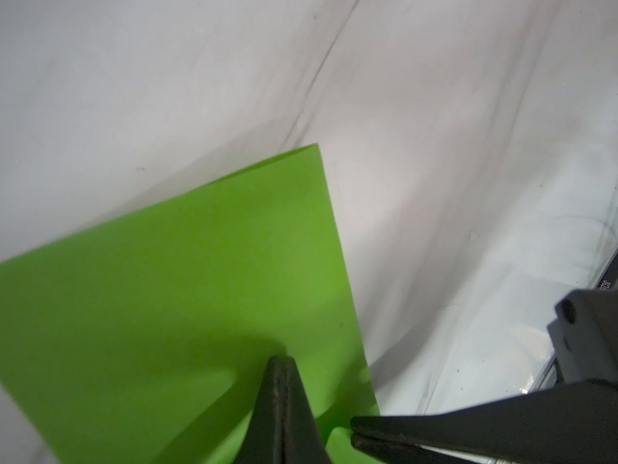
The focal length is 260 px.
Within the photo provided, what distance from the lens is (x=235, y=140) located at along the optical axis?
77 mm

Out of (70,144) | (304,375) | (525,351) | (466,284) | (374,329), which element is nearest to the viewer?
(70,144)

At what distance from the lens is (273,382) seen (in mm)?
79

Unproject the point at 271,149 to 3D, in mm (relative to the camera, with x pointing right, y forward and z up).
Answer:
(-13, 85, 26)

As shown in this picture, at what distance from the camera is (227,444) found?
3.61 inches

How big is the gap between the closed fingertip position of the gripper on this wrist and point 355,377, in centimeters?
4.5

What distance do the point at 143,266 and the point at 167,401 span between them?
4.2 centimetres

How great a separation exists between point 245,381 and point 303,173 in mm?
72

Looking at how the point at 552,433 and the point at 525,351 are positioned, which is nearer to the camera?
the point at 552,433

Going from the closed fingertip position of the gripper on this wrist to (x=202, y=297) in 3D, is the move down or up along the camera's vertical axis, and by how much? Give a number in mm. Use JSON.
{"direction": "up", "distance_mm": 30}

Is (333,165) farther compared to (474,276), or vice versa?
(474,276)

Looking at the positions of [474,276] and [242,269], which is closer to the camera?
[242,269]

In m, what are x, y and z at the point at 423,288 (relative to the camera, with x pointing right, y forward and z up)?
(0.059, 0.144, -0.027)

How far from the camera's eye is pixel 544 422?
8.3 centimetres

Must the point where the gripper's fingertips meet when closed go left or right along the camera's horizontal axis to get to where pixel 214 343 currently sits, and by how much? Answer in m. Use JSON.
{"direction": "left", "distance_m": 0.020}

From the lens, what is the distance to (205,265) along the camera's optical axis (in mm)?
77

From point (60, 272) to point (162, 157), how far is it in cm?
3.6

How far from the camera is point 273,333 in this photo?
0.095 meters

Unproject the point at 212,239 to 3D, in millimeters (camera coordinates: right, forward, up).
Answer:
(-30, 77, -2)

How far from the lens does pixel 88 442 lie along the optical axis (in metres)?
0.067

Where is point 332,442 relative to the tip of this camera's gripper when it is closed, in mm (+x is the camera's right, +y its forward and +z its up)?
(21, 21, -35)

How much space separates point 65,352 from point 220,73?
3.18 inches

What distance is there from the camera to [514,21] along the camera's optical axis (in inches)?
6.24

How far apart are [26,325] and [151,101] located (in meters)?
0.060

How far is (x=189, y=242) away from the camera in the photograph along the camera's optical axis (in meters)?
0.074

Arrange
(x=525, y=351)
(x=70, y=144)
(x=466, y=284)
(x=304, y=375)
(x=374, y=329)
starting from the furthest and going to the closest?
1. (x=525, y=351)
2. (x=466, y=284)
3. (x=374, y=329)
4. (x=304, y=375)
5. (x=70, y=144)

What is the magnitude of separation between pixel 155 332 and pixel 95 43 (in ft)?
0.233
